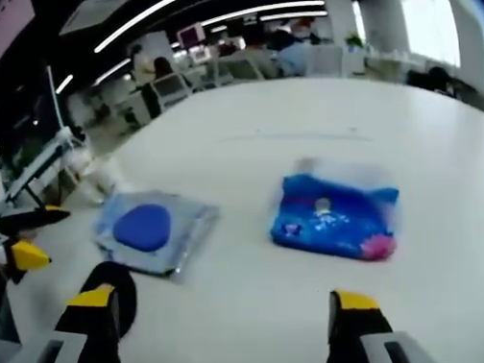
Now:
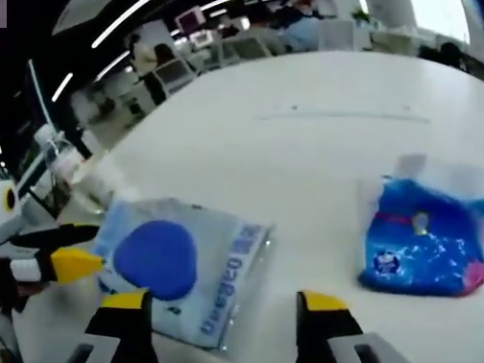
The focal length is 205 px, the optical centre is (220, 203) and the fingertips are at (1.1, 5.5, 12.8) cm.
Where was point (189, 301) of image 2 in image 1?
[161, 250]
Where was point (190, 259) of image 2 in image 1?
[166, 226]
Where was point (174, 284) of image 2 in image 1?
[153, 241]
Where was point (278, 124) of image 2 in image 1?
[247, 142]
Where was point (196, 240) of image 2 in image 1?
[172, 215]
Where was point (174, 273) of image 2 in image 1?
[154, 235]
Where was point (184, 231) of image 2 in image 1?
[165, 210]
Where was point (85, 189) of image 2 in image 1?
[94, 181]
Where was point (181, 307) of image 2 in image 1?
[156, 254]
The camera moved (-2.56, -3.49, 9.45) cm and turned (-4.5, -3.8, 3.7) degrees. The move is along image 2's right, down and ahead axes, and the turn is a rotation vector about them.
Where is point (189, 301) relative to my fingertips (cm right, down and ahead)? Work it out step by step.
In image 1: (161, 250)
Lens distortion: too large to triangulate
Depth by eye: about 14.3 cm
Right of the camera: about -2.4 cm
Down from the camera: about 7.5 cm
Offset = (right, down, depth) - fingertips = (-2.4, 7.5, 14.3) - (1.1, 5.5, 12.8) = (-3.5, 2.0, 1.5) cm
If I closed now, would that point be between the fingertips? no
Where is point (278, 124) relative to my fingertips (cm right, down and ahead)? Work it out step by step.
In image 1: (247, 142)
Lens distortion: too large to triangulate
Depth by eye: about 27.6 cm
Right of the camera: about 8.4 cm
Down from the camera: about -11.7 cm
Offset = (right, down, depth) - fingertips = (8.4, -11.7, 27.6) - (1.1, 5.5, 12.8) = (7.3, -17.2, 14.8) cm
If I closed now, would that point be between the fingertips? no
